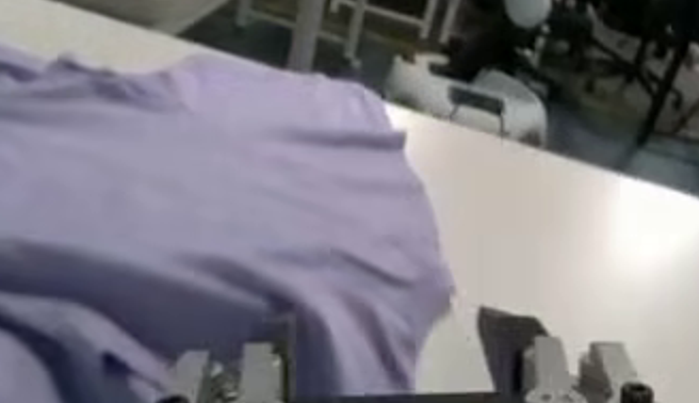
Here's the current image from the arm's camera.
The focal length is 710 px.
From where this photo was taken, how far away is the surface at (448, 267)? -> Close to 0.387 metres.
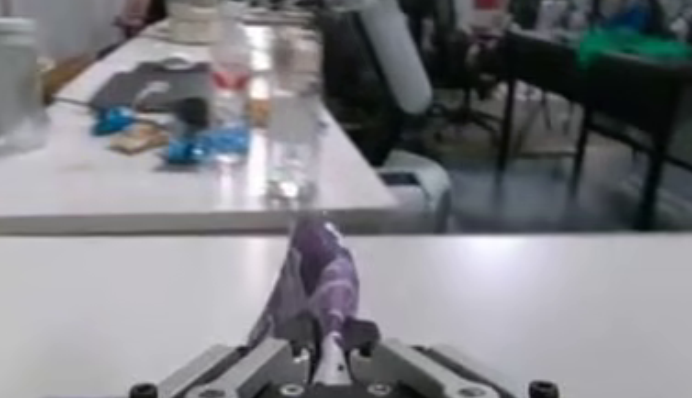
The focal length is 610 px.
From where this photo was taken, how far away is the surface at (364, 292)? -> Close to 0.548 metres.
